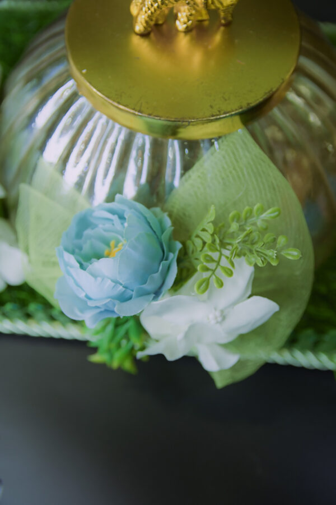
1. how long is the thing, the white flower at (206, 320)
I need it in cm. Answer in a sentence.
The object referred to as the white flower at (206, 320) is roughly 5.6 centimeters long.
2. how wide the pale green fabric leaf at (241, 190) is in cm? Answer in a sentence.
The estimated width of the pale green fabric leaf at (241, 190) is 5.3 centimeters.
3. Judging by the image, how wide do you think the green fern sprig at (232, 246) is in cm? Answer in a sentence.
From the image, the width of the green fern sprig at (232, 246) is estimated at 2.6 centimeters.
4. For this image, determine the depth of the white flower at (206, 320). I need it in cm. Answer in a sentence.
The white flower at (206, 320) lies at roughly 36.7 centimeters from the camera.
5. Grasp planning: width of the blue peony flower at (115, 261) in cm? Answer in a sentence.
The blue peony flower at (115, 261) measures 5.3 centimeters across.
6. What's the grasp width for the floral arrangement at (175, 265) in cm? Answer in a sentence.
The breadth of the floral arrangement at (175, 265) is about 11.5 centimeters.
